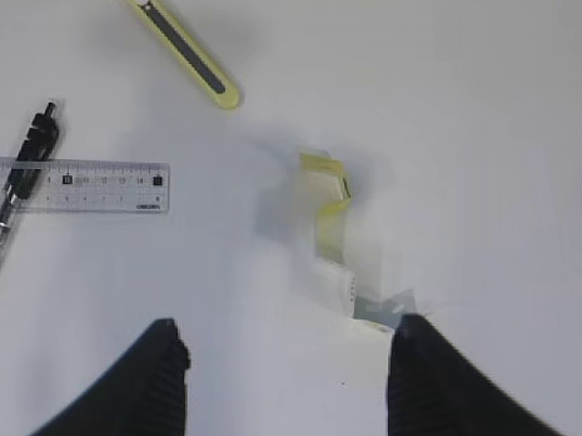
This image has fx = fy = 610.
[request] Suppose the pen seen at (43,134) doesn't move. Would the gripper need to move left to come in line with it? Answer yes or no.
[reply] Yes
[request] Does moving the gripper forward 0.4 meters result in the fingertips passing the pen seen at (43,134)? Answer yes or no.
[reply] Yes
